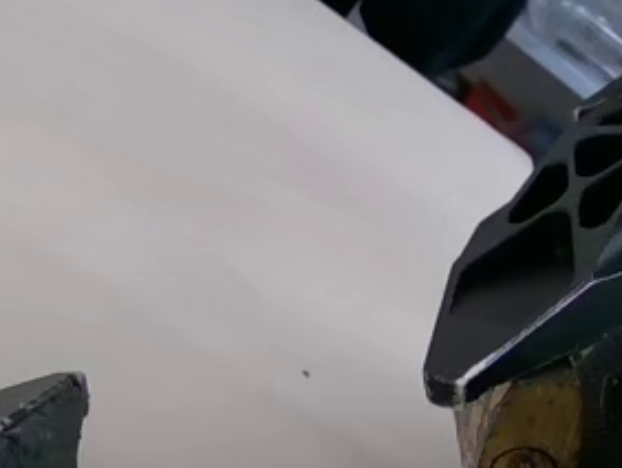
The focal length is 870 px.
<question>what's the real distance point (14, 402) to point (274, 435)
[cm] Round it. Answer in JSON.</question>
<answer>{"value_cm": 18}</answer>
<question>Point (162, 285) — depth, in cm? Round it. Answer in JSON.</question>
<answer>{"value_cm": 28}</answer>
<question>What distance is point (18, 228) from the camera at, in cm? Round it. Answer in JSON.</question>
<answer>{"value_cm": 26}</answer>
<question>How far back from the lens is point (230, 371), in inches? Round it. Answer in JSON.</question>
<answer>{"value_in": 11}</answer>
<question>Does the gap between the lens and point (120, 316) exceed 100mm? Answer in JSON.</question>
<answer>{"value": true}</answer>
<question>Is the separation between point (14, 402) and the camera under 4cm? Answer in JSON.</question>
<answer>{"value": false}</answer>
